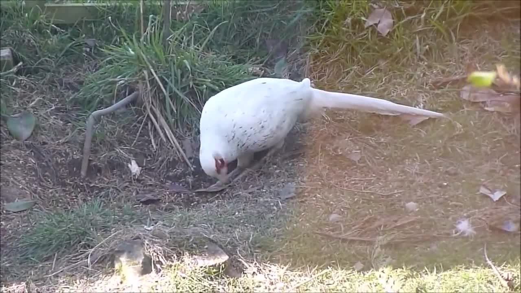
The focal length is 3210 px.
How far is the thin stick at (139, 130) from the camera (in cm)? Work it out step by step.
Edges: (147, 114), (132, 146)
Actual size: about 10.5 cm
Size in pixels = sqrt((147 - 132)^2 + (146 - 114)^2) = 35 px
Distance from the camera = focal length * actual size / size in pixels = 3210 * 10.5 / 35 = 963.0 cm
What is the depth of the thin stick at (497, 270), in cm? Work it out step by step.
Edges: (483, 248), (507, 290)
Actual size: about 13.5 cm
Size in pixels = sqrt((507 - 483)^2 + (290 - 248)^2) = 48 px
Distance from the camera = focal length * actual size / size in pixels = 3210 * 13.5 / 48 = 902.8 cm
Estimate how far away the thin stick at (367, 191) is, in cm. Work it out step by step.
Edges: (333, 185), (402, 191)
Actual size: about 19.9 cm
Size in pixels = sqrt((402 - 333)^2 + (191 - 185)^2) = 69 px
Distance from the camera = focal length * actual size / size in pixels = 3210 * 19.9 / 69 = 925.8 cm
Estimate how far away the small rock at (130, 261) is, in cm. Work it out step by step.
Edges: (132, 239), (132, 282)
Actual size: about 12.0 cm
Size in pixels = 282 - 239 = 43 px
Distance from the camera = focal length * actual size / size in pixels = 3210 * 12.0 / 43 = 895.8 cm
